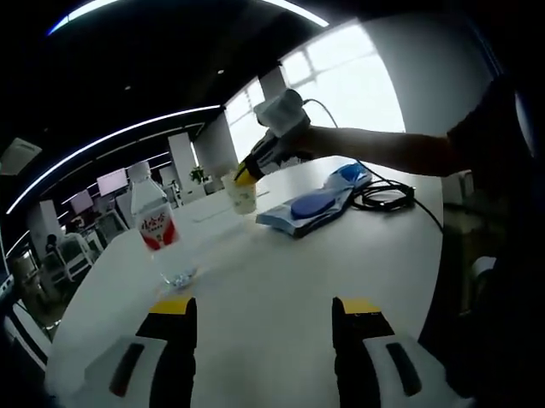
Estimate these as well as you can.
- Can you tell me whether the white table at (281, 272) or the pale paper cup at (243, 196) is closer to the camera?
- Closer: the white table
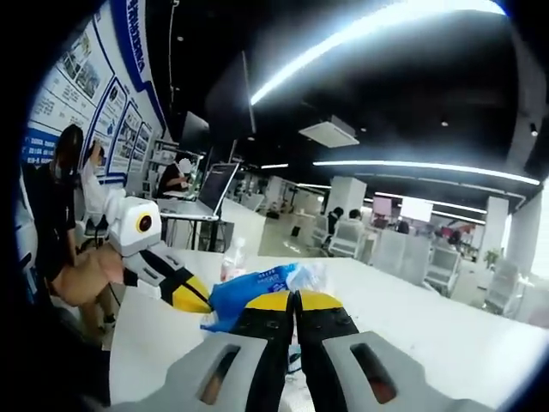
- Can you tell me whether the bag at (249, 292) or the spot at pixel (234, 220) is closer to the camera?
- Closer: the bag at (249, 292)
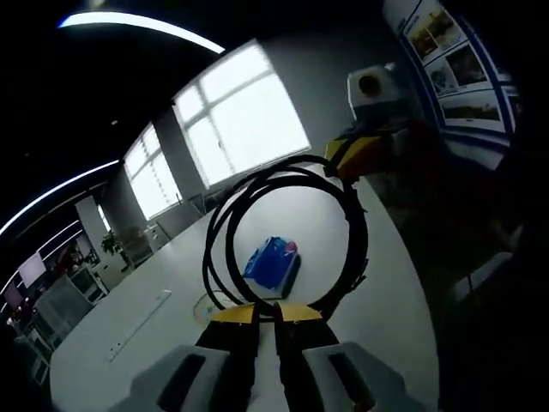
- Can you tell me whether the spot at pixel (152, 164) or the white desk at (377, 293) is closer to the camera?
- Closer: the white desk at (377, 293)
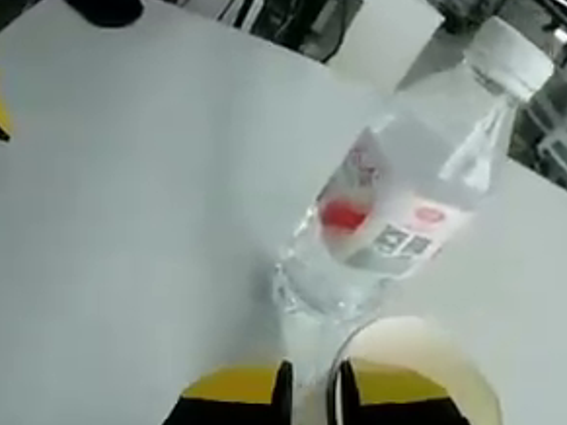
- Can you tell me whether the bottle at (398, 219) or the spot at pixel (474, 312) is closer to the camera?
- Closer: the bottle at (398, 219)
